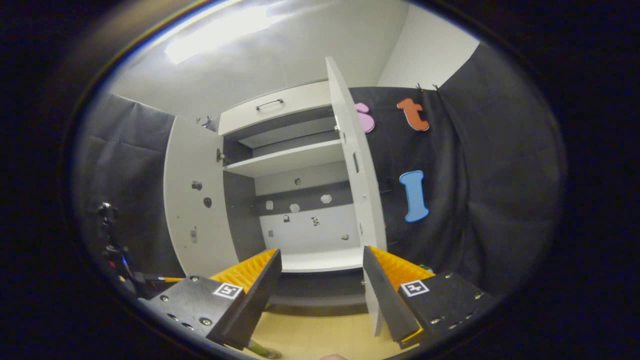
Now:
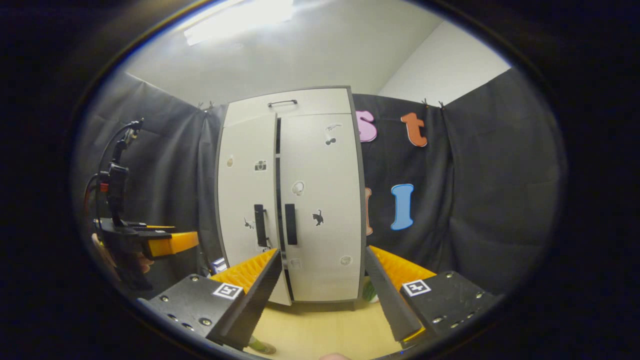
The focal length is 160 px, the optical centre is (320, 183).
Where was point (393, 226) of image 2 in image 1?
[407, 217]
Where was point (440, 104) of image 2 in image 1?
[434, 86]
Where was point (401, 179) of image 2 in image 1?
[408, 167]
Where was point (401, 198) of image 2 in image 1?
[412, 186]
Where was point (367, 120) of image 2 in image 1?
[363, 112]
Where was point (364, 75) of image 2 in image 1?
[353, 72]
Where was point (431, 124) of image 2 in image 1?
[430, 107]
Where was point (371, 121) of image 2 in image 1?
[366, 112]
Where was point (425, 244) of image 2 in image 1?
[446, 233]
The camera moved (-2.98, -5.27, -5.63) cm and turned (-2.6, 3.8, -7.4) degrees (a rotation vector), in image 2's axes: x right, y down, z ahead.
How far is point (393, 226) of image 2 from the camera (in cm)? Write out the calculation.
Match in image 1: (407, 217)
Lens distortion: too large to triangulate
Depth by eye: about 91.1 cm
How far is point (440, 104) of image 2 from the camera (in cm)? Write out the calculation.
Match in image 1: (434, 86)
Lens distortion: too large to triangulate
Depth by eye: about 95.3 cm
